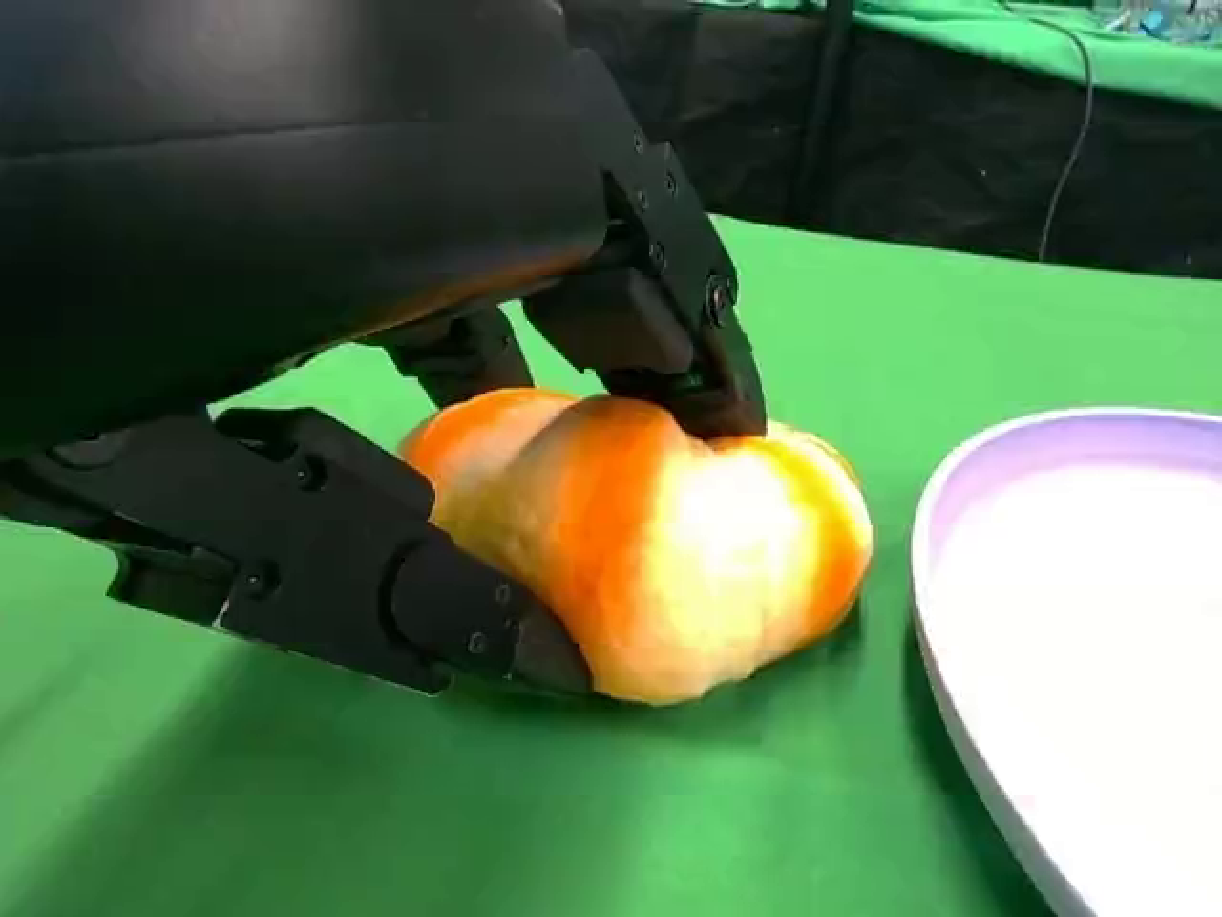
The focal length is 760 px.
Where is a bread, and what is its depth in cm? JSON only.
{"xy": [650, 543], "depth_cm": 12.2}
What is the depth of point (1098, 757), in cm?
14.2
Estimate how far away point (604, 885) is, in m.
0.120
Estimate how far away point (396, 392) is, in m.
0.257
